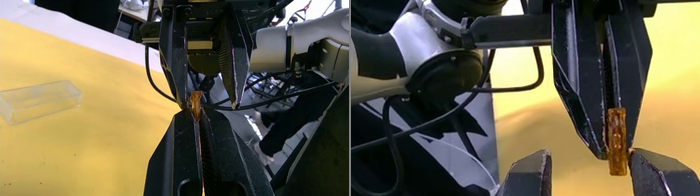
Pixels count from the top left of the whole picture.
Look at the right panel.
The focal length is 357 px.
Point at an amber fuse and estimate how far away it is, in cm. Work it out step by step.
Location: (618, 143)
Edge pixels: (616, 107), (619, 175)
Size in the image = √((619 − 616)² + (175 − 107)²) = 68 px
Actual size ≈ 2.0 cm
Distance from the camera = focal length × actual size ÷ size in the image = 357 × 2.0 ÷ 68 = 10.5 cm
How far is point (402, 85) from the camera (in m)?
0.30
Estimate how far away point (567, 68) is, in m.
0.12
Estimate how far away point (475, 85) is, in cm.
33.1
